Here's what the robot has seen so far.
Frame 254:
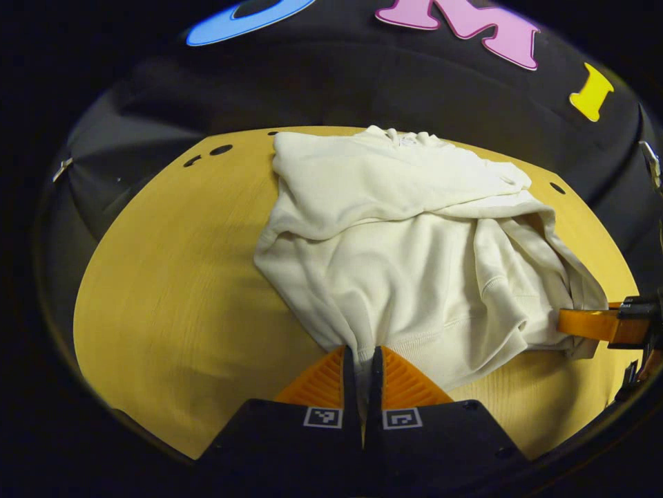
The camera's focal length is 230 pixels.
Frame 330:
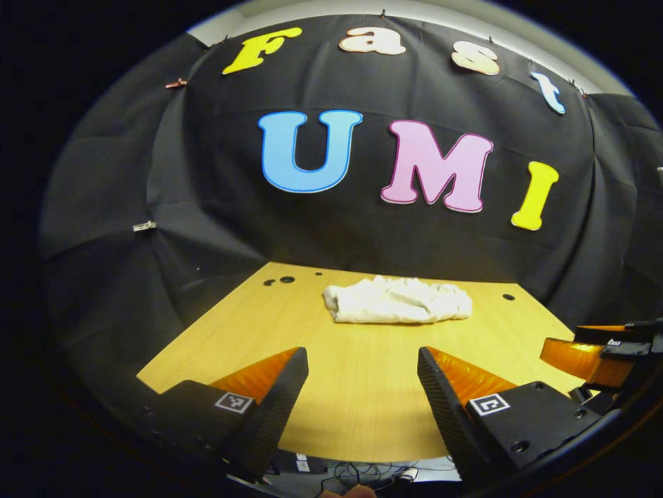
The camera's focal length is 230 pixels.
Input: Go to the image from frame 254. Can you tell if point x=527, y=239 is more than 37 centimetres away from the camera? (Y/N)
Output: N
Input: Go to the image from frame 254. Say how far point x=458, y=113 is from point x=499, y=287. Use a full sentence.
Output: Between point x=458, y=113 and point x=499, y=287, the distance is 44.2 centimetres.
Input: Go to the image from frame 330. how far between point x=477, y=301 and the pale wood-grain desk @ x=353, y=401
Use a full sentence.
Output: The distance of point x=477, y=301 from the pale wood-grain desk @ x=353, y=401 is about 56.2 centimetres.
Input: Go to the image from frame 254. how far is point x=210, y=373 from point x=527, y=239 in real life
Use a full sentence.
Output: The direct distance between point x=527, y=239 and point x=210, y=373 works out to 36.9 centimetres.
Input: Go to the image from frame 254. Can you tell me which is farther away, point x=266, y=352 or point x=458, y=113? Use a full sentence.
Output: When point x=266, y=352 and point x=458, y=113 are compared by camera distance, the farther is point x=458, y=113.
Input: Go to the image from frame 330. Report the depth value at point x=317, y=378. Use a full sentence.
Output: Looking through the camera, point x=317, y=378 is about 34.7 centimetres away.
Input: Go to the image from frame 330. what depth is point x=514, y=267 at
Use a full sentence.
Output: From where the picture was taken, point x=514, y=267 is about 64.9 centimetres away.
